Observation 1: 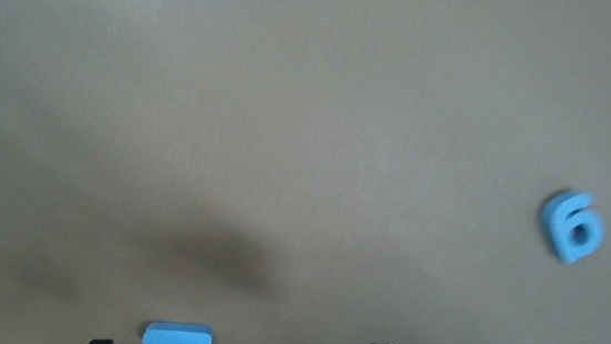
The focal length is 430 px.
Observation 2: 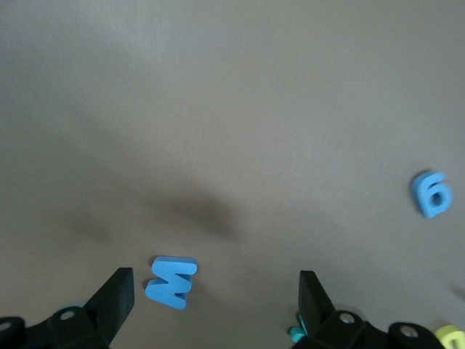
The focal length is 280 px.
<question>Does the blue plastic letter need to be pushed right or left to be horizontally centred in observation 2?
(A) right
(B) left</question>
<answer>B</answer>
